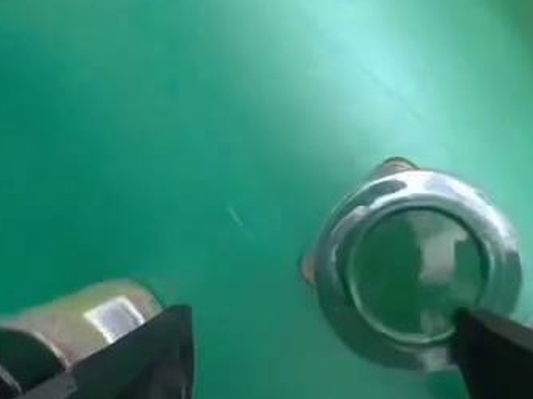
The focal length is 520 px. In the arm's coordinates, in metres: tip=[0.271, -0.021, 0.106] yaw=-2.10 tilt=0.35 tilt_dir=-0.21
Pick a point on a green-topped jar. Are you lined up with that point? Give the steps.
Green-topped jar: pixel (417, 266)
Spot straight below the gripper: (337, 326)
Error right in the image ≈ 0.017 m
Error up in the image ≈ 0.013 m
Image right, in the arm's axes = (cos(yaw), sin(yaw)) = (cos(-2.10), sin(-2.10)) = (-0.505, -0.863)
Image up, in the arm's axes = (-sin(yaw), cos(yaw)) = (0.863, -0.505)
Move = error right · image right + error up · image up = 0.017 · (-0.505, -0.863) + 0.013 · (0.863, -0.505) = (0.003, -0.021) m
Target = tip + move = (0.271, -0.021) + (0.003, -0.021) = (0.274, -0.042) m
Length of the move = √(0.003² + (-0.021)²) = 0.021 m
Lined up (within 0.02 m)? 0.021 ≥ 0.02, so no
